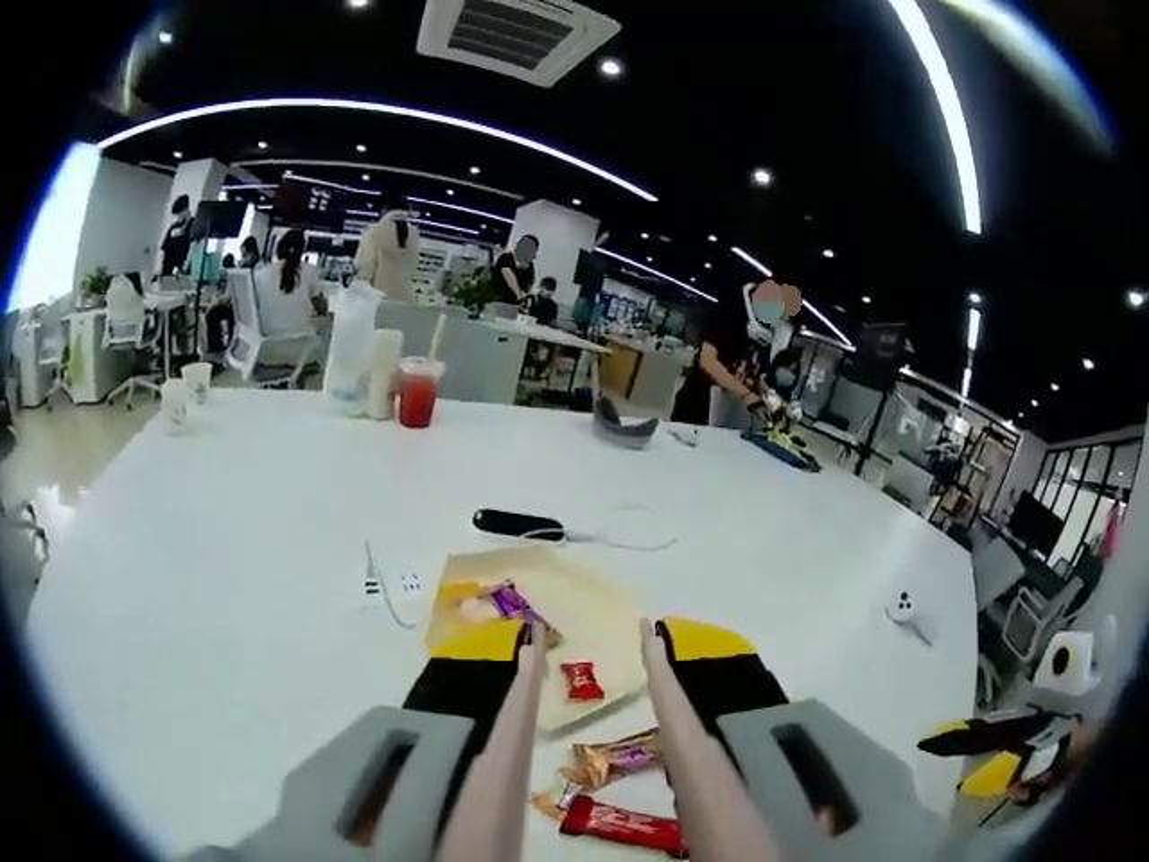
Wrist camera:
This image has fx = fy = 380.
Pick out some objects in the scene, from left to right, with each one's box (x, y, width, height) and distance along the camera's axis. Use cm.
red drink cup: [399, 357, 46, 72], 64.0 cm
beige plate: [424, 546, 222, 187], 35.4 cm
purple wrapped candy: [487, 580, 75, 70], 33.4 cm
red candy bar: [560, 661, 45, 39], 26.6 cm
brown wrapped candy: [560, 727, 102, 63], 20.1 cm

